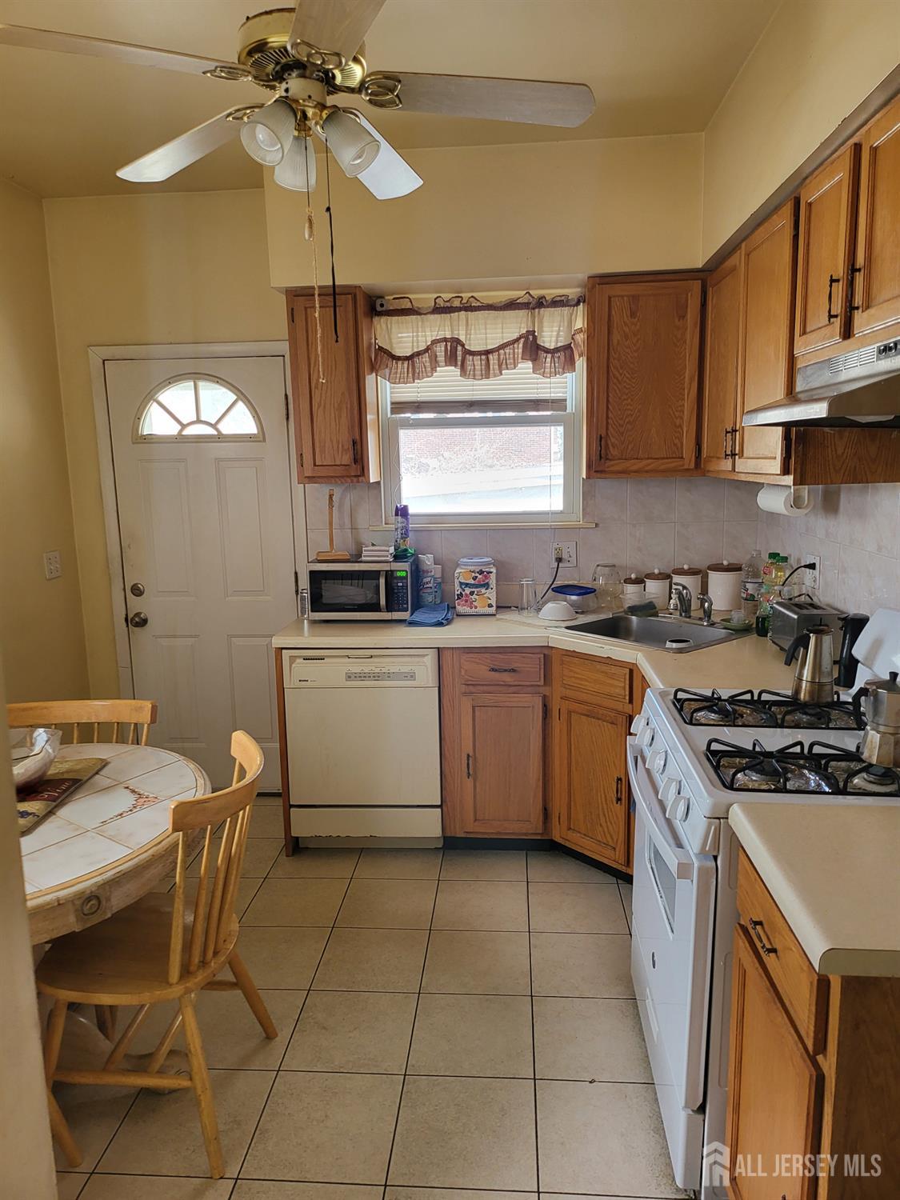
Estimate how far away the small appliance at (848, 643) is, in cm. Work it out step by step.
Edge pixels: (857, 613), (840, 688)
Real size ~ 22.1 cm
Size in pixels = sqrt((857 - 840)**2 + (688 - 613)**2) = 77 px
Focal length ~ 830 px
Distance from the camera = focal length * real size / size in pixels = 830 * 22.1 / 77 = 238.2 cm
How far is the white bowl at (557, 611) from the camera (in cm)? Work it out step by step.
Edge pixels: (538, 613), (576, 613)
Real size ~ 15.6 cm
Size in pixels = 576 - 538 = 38 px
Distance from the camera = focal length * real size / size in pixels = 830 * 15.6 / 38 = 340.7 cm
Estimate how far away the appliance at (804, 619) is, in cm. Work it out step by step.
Edge pixels: (768, 626), (842, 626)
Real size ~ 24.7 cm
Size in pixels = 842 - 768 = 74 px
Distance from the camera = focal length * real size / size in pixels = 830 * 24.7 / 74 = 277.0 cm
